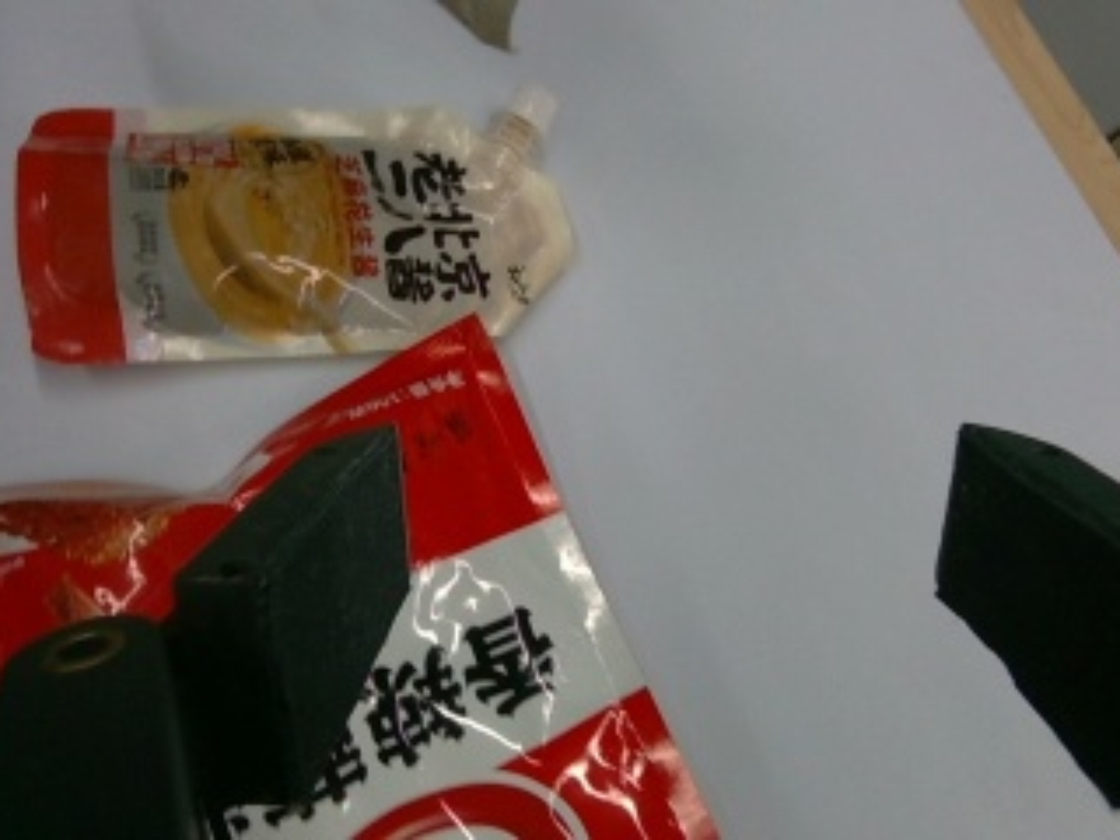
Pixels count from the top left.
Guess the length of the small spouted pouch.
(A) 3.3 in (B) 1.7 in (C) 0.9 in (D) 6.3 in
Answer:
(D)
